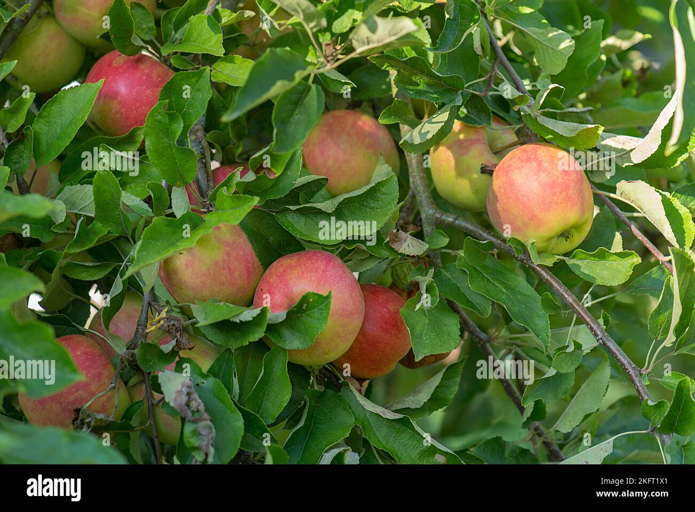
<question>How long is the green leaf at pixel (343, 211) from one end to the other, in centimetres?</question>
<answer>7.6 cm end to end.</answer>
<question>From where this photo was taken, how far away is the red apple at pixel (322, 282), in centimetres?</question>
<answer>Roughly 63.9 cm from the viewpoint.</answer>
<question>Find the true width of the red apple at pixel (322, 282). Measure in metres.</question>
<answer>Looks like 0.072 m.</answer>
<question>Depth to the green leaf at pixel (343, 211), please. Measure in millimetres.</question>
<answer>Estimated at 661 mm.</answer>
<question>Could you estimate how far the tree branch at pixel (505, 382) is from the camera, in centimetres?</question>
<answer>Maybe 83.1 cm.</answer>
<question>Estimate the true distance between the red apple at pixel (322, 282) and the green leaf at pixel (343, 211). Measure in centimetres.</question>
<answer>Straight line: 5.3 cm.</answer>
